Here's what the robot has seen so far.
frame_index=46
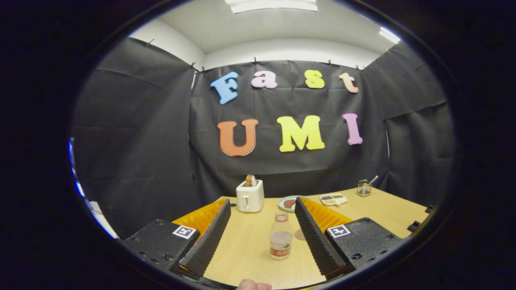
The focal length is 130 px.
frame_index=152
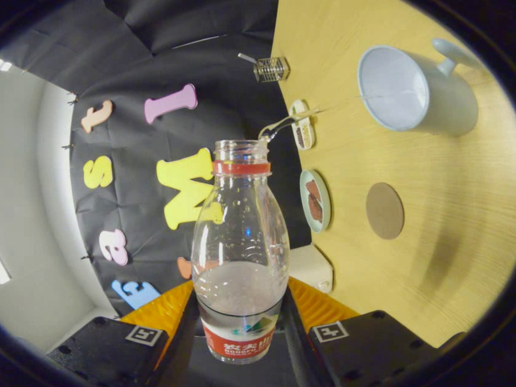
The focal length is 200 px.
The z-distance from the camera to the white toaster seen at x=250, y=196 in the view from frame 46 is sixty-two centimetres.
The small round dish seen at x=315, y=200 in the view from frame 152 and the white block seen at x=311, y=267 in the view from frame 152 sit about twenty-two centimetres from each other.
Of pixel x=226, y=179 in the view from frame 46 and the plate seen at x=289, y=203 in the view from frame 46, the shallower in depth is the plate seen at x=289, y=203 in the view from frame 46.
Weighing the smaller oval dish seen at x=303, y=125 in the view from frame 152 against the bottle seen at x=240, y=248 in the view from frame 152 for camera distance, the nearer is the bottle.
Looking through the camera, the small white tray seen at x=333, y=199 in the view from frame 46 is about sixty-four centimetres away.
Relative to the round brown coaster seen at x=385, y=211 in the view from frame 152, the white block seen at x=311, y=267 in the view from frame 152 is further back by twenty-four centimetres.
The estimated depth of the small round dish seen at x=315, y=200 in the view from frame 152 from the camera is fifty-eight centimetres.
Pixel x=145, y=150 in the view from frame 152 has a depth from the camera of eighty-eight centimetres.
